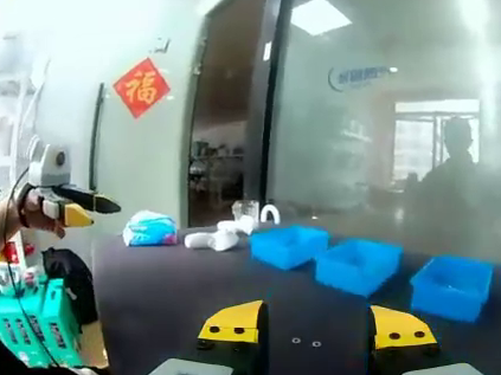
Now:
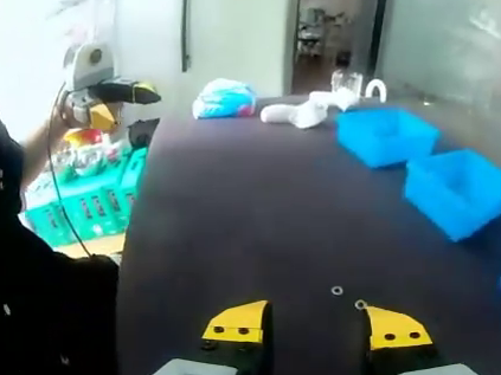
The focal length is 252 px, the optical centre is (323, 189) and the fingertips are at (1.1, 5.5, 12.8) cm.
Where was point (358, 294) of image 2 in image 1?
[313, 338]
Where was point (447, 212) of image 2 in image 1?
[353, 278]
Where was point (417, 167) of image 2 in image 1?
[322, 258]
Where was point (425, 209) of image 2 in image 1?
[337, 284]
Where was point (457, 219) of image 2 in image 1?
[363, 280]
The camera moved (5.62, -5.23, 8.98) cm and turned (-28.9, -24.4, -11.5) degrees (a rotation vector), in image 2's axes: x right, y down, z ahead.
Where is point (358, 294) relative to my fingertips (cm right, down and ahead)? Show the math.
Same point in image 1: (313, 338)
Lens distortion: too large to triangulate
Estimated depth ≈ 21.0 cm
Right of the camera ≈ 3.2 cm
Down from the camera ≈ 9.4 cm
Offset = (right, down, depth) − fingertips = (3.2, 9.4, 21.0) − (1.1, 5.5, 12.8) = (2.1, 3.9, 8.2) cm
Between the fingers? no
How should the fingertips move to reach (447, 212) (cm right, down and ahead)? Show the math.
Same point in image 1: (353, 278)
Lens distortion: too large to triangulate
Estimated depth ≈ 27.3 cm
Right of the camera ≈ 14.7 cm
Down from the camera ≈ 2.8 cm
Offset = (right, down, depth) − fingertips = (14.7, 2.8, 27.3) − (1.1, 5.5, 12.8) = (13.6, -2.7, 14.5) cm
Between the fingers? no
